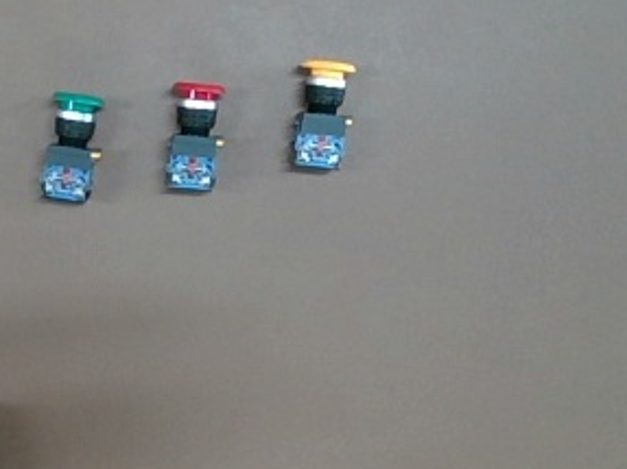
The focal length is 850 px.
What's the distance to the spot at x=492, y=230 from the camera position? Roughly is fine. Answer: Roughly 671 mm.
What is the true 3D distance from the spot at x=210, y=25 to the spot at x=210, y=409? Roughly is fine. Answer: Roughly 292 mm.
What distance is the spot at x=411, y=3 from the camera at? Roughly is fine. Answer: Roughly 645 mm.
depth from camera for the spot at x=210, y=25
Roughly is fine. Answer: Roughly 622 mm.
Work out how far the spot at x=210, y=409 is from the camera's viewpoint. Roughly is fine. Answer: Roughly 651 mm.
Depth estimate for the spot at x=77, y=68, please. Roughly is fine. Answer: Roughly 610 mm.
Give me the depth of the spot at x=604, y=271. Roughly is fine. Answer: Roughly 688 mm.
